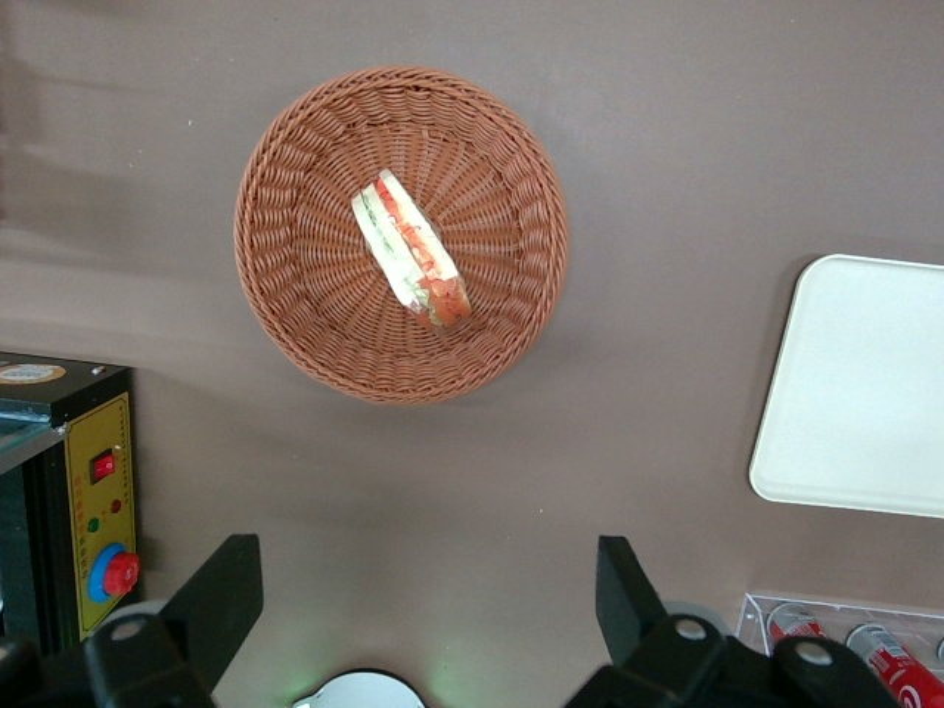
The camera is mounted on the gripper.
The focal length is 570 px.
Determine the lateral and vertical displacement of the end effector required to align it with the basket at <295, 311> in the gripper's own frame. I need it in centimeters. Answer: Left: 15.8 centimeters and up: 3.5 centimeters.
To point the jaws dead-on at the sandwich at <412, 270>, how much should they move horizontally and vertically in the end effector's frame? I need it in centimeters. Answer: Left: 3.6 centimeters and up: 7.5 centimeters.
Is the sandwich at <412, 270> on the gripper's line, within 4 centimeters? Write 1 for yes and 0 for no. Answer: 0
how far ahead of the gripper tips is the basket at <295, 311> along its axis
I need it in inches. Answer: Approx. 15.5 inches.
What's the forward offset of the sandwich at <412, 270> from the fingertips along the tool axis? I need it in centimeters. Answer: Approx. 30.5 centimeters.
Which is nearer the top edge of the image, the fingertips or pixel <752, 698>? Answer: The fingertips.
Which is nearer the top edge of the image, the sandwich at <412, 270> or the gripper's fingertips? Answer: The sandwich at <412, 270>.
